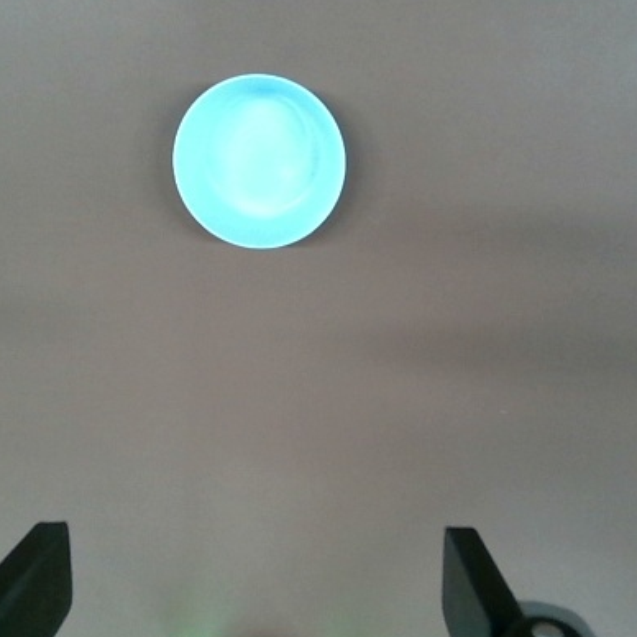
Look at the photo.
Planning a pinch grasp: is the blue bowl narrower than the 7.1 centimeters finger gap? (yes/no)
no
